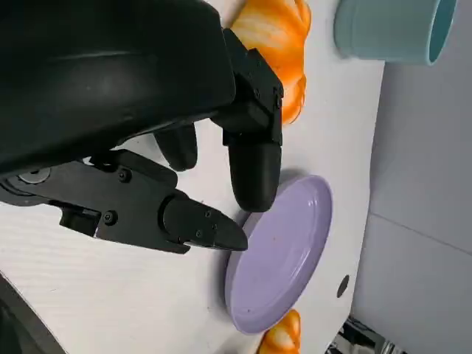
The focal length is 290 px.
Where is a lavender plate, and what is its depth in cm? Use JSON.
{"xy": [284, 254], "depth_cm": 37.4}
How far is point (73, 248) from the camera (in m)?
0.174
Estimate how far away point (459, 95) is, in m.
0.411
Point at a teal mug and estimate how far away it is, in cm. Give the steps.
Location: (391, 30)
Opposite edges: (333, 32), (448, 32)
Size in the image = 448 − 333 = 115 px
True size ≈ 11.0 cm
Depth = focal length × true size ÷ size in the image = 290 × 11.0 ÷ 115 = 27.7 cm
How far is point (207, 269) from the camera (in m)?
0.274
